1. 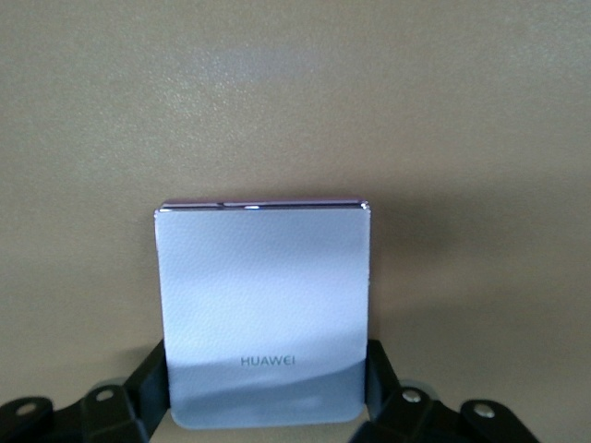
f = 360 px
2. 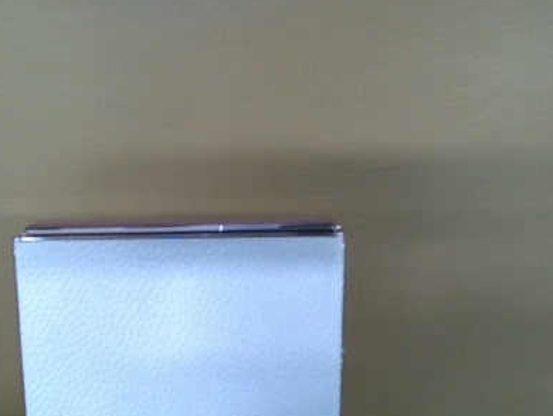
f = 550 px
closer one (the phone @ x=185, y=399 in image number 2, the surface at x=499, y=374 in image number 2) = the phone @ x=185, y=399 in image number 2
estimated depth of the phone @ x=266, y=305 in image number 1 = 0.124 metres
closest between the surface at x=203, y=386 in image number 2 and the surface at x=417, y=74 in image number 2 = the surface at x=203, y=386 in image number 2
